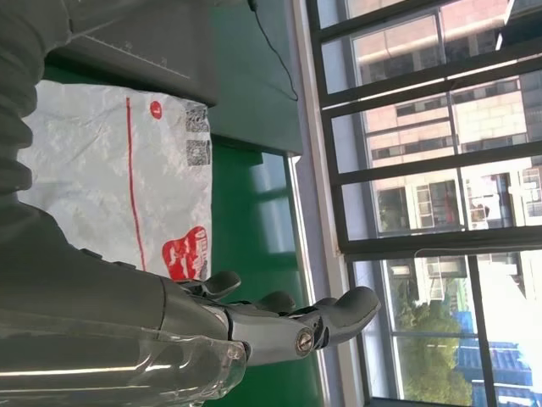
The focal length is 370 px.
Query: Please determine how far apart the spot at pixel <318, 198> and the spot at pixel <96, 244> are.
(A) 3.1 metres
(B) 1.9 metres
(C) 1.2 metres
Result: A
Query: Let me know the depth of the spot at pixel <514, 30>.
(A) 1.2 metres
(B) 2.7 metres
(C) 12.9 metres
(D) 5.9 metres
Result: B
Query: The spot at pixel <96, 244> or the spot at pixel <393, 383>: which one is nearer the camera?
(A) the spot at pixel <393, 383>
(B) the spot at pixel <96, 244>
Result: B
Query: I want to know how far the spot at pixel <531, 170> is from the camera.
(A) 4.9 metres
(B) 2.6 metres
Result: B
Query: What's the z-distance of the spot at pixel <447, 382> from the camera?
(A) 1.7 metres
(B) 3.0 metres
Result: B
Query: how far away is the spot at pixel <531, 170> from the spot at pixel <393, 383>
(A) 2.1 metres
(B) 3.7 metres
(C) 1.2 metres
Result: A
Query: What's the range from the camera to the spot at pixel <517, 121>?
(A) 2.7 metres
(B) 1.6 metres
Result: A
